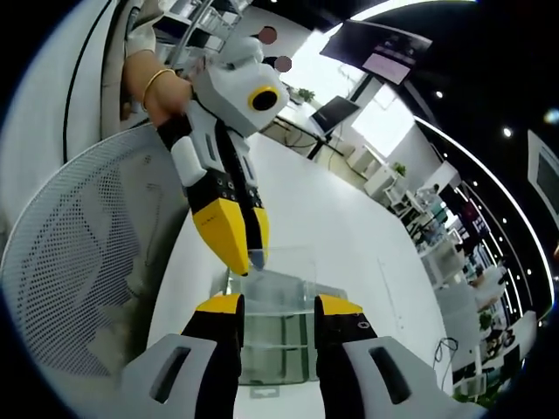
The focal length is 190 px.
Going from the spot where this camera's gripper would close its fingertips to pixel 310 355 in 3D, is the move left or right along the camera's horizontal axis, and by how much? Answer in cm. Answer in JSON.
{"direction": "right", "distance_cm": 3.6}

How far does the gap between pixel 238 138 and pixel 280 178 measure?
0.385m

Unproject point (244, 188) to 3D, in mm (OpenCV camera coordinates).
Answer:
(-30, -21, 150)

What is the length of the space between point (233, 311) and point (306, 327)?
0.185 metres

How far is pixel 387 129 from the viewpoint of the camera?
4184 millimetres

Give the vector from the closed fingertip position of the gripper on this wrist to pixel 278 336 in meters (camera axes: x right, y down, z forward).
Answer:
(-0.007, 0.122, 0.106)

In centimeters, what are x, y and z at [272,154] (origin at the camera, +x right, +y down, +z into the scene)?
(-2.9, -21.4, 64.1)

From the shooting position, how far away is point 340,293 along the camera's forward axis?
31.5 cm

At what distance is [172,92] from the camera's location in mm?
123

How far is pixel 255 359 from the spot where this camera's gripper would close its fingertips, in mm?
155

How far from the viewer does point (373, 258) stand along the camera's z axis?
0.536 metres

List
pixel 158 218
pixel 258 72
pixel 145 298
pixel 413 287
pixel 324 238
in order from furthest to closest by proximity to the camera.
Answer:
pixel 413 287
pixel 324 238
pixel 158 218
pixel 145 298
pixel 258 72

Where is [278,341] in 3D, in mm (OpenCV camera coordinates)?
(-3, 190, 226)

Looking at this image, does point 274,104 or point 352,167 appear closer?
point 274,104

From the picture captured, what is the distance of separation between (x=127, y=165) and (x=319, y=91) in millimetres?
4718

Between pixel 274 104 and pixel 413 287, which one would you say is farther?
pixel 413 287

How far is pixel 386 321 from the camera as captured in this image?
36.5cm

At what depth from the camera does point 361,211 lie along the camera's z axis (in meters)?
0.742

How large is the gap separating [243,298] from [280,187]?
1.418 feet

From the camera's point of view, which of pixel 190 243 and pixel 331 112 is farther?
pixel 331 112

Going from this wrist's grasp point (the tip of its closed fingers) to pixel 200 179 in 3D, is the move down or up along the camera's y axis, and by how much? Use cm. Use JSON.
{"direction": "up", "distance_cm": 8.2}

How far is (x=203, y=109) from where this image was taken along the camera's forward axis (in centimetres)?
12.2

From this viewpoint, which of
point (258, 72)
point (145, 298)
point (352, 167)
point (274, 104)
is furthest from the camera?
point (352, 167)

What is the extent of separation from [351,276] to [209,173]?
16.80 inches

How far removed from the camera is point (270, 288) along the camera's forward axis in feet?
0.383

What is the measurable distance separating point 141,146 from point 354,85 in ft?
16.317

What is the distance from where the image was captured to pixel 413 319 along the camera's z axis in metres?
0.435
